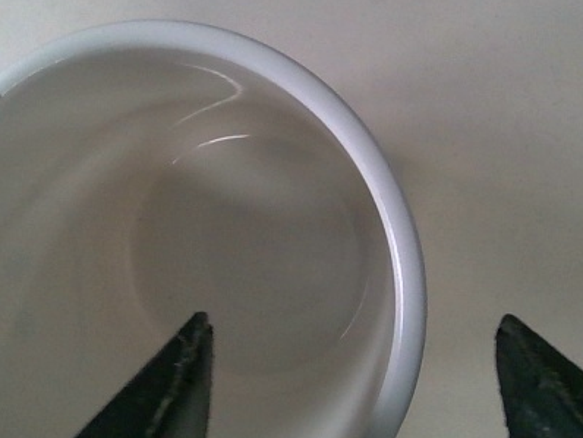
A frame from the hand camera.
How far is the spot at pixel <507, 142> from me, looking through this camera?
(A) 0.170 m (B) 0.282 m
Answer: A
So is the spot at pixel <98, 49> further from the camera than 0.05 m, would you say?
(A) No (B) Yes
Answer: B
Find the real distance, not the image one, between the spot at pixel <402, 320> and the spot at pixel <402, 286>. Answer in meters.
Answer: 0.005 m
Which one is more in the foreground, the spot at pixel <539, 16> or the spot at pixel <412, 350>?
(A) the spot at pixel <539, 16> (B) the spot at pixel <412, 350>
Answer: B
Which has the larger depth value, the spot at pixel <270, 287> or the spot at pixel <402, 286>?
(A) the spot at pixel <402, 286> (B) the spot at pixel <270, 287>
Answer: B
